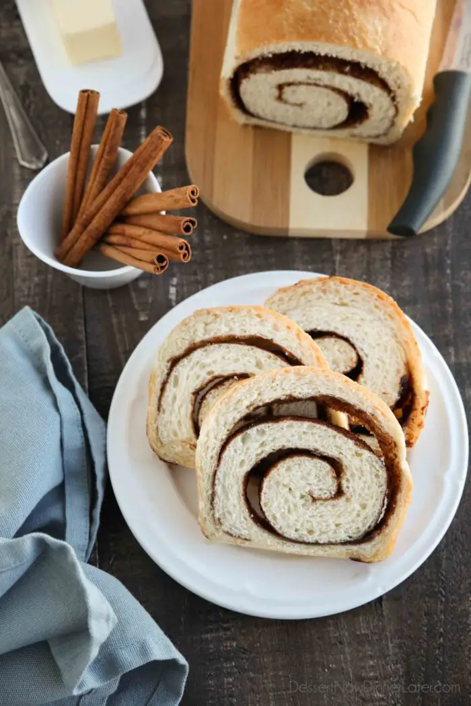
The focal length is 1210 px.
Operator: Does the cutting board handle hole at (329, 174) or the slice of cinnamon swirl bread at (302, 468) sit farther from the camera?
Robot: the cutting board handle hole
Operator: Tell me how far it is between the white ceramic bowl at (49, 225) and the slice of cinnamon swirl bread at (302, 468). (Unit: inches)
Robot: 8.1 inches
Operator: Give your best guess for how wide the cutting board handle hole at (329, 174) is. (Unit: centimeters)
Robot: 3.0 centimeters
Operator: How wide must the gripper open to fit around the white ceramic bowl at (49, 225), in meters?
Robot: 0.081 meters
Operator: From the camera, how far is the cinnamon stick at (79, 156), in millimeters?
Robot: 670 millimeters
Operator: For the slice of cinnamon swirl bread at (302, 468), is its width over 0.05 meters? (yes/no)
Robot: yes
